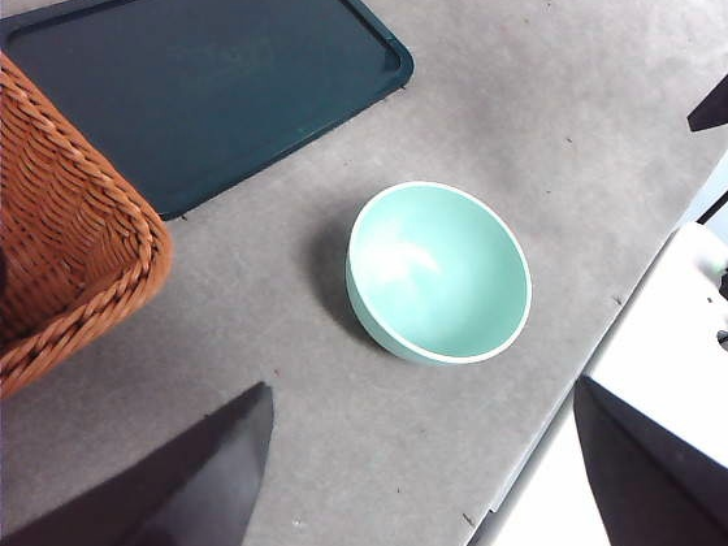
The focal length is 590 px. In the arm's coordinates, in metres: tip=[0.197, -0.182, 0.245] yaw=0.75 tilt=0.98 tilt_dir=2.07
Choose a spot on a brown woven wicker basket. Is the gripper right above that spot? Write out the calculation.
Brown woven wicker basket: at (65, 229)
Where the gripper would land: (275, 542)
Error right in the picture: about -0.131 m
Error up in the picture: about 0.135 m
Picture right, in the arm's axes = (cos(yaw), sin(yaw)) = (cos(0.75), sin(0.75)) = (0.732, 0.682)
Picture up, in the arm's axes = (-sin(yaw), cos(yaw)) = (-0.682, 0.732)
Move = error right * picture right + error up * picture up = -0.131 * (0.732, 0.682) + 0.135 * (-0.682, 0.732) = (-0.188, 0.009) m
Goal = tip + move = (0.197, -0.182) + (-0.188, 0.009) = (0.009, -0.173) m
Length of the move = sqrt((-0.188)^2 + 0.009^2) = 0.188 m
Lined up (within 0.02 m)? 0.188 >= 0.02, so no
